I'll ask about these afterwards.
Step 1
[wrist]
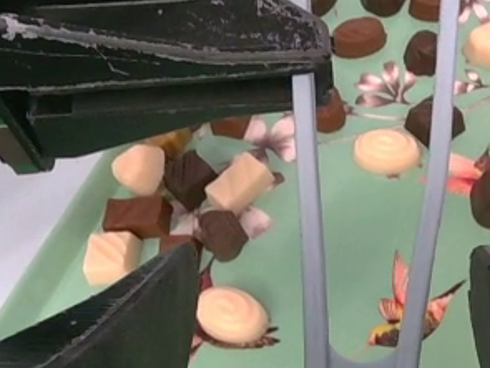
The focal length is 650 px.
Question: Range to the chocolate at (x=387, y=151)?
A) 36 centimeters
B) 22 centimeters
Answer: A

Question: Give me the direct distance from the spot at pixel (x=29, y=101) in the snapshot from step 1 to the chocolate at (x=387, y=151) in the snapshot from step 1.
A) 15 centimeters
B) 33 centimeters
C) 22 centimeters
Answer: C

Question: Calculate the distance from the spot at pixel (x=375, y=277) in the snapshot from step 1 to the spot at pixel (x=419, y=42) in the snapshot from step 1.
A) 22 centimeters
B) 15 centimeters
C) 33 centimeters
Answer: B

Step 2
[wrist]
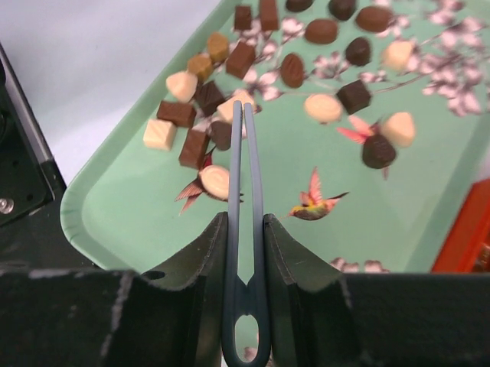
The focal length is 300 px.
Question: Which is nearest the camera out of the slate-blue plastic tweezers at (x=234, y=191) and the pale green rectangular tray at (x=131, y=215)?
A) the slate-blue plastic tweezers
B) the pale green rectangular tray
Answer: A

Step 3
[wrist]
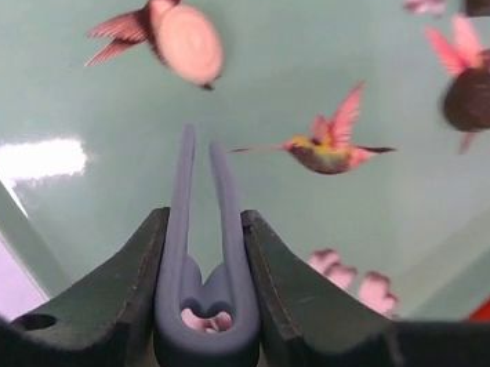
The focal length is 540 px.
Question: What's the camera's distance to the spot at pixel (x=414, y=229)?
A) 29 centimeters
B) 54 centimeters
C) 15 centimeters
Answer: A

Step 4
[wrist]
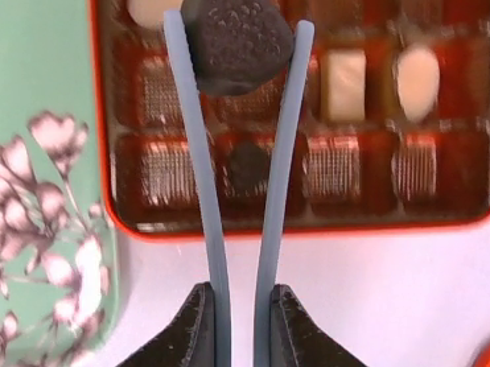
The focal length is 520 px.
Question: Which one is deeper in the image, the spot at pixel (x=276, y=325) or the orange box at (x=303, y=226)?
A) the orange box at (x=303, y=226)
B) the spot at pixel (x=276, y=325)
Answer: A

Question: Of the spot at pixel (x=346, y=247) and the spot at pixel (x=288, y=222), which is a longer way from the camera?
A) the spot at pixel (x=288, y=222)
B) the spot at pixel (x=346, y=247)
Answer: B

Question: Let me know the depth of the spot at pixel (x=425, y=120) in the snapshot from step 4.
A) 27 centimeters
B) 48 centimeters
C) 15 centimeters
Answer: A

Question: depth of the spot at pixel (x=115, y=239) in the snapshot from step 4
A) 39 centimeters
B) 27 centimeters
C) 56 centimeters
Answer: B

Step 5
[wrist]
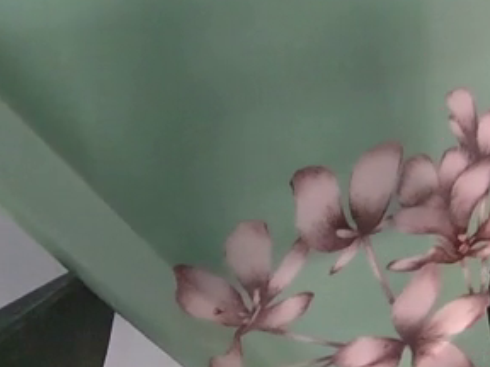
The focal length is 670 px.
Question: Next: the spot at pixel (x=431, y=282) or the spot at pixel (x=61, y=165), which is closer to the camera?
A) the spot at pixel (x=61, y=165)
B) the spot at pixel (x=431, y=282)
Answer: A

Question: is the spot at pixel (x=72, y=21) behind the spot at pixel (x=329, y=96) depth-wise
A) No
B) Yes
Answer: A

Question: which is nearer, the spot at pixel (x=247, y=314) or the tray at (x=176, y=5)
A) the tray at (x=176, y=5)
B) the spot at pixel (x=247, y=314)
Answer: A

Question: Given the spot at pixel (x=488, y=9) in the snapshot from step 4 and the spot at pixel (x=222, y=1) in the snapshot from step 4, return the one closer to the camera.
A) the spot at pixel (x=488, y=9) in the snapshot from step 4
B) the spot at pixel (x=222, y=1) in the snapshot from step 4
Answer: B

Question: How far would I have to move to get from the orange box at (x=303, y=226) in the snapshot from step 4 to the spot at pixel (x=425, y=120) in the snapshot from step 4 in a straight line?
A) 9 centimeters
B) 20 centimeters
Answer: A

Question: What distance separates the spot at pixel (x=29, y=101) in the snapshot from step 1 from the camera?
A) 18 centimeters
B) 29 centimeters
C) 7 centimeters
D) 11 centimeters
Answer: A

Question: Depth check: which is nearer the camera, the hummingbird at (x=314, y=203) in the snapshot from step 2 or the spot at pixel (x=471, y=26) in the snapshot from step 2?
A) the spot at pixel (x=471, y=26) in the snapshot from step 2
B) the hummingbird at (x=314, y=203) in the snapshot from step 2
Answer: B

